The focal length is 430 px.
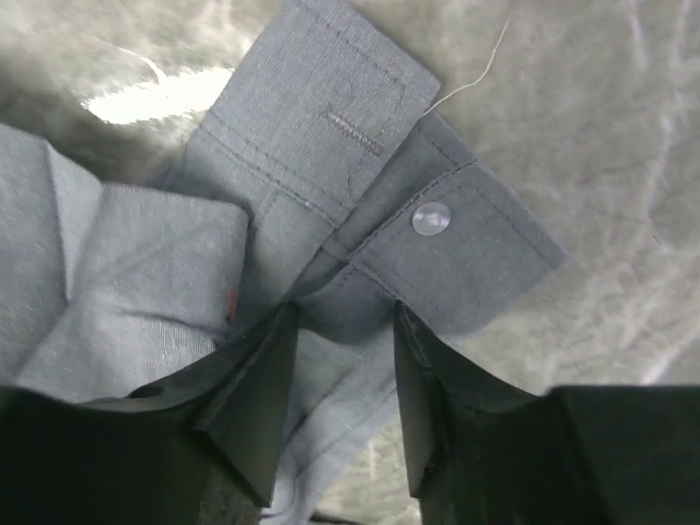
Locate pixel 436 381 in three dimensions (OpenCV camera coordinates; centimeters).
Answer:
(1.5, 2.3, 8.0)

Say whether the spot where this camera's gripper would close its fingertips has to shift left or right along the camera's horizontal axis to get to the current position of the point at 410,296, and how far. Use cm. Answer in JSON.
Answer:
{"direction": "right", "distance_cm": 2.2}

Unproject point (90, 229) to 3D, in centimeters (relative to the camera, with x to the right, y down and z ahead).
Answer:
(-7.0, -0.8, 11.1)

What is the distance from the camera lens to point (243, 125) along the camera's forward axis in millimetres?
120

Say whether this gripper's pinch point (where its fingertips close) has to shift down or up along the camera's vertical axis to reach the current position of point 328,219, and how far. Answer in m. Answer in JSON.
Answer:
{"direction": "up", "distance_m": 0.031}

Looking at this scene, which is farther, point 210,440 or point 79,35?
point 79,35

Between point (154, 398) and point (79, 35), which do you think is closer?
point (154, 398)

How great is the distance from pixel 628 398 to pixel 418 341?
72 mm

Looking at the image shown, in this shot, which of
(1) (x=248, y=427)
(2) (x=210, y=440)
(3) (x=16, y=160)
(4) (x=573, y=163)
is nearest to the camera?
(2) (x=210, y=440)

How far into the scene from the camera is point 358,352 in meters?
0.150

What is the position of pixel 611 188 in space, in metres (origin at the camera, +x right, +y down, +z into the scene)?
(0.081, -0.023, 0.136)

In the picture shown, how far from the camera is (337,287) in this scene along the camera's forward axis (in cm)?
13.7

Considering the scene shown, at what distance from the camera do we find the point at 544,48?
118 millimetres

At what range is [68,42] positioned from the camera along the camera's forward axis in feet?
0.377

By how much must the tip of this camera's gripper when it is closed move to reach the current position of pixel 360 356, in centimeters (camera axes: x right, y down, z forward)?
(0.6, 1.5, 0.1)

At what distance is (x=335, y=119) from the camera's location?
120 mm

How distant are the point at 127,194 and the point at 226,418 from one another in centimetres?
6.9

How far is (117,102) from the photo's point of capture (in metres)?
0.122

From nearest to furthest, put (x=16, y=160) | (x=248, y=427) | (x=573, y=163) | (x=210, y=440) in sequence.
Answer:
1. (x=210, y=440)
2. (x=248, y=427)
3. (x=16, y=160)
4. (x=573, y=163)

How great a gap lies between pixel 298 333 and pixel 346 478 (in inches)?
3.30

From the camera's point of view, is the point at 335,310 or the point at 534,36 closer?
the point at 534,36

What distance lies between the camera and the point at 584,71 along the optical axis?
12.1 cm

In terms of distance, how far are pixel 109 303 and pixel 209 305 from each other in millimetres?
25

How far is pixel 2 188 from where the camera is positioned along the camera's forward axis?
0.104m

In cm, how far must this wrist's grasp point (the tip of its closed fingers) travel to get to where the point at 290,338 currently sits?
2.4

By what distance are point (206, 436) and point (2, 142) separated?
9.5 cm

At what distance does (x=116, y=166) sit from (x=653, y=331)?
0.194m
